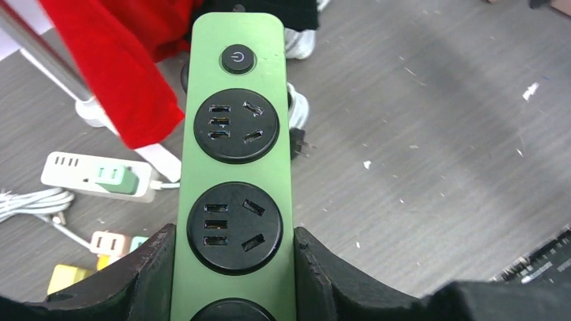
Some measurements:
Question: Is the green plug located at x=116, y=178 over 1.7 cm across? Yes or no?
Answer: yes

Question: Which direction must the green plug be moved, horizontally, to be centred in the photograph?
Answer: right

